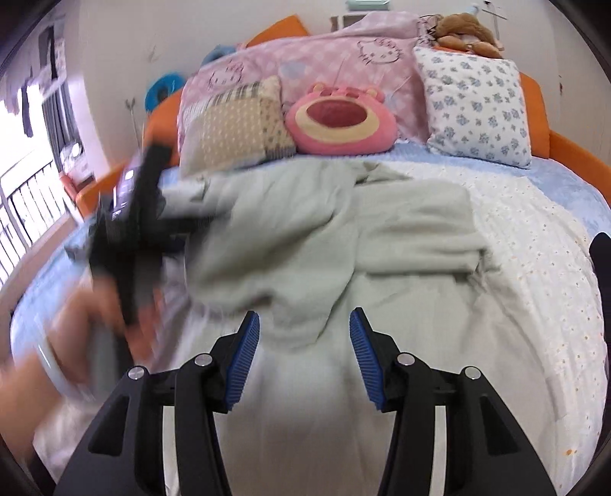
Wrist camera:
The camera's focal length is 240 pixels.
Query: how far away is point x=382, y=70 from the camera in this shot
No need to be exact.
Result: 63 centimeters
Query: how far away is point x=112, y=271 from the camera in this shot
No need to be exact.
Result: 12 centimeters
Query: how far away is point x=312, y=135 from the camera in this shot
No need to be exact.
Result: 63 centimeters
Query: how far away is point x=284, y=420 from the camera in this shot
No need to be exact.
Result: 14 centimeters
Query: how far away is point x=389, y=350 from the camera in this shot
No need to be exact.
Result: 8 centimeters
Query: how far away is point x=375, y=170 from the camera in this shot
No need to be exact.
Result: 38 centimeters
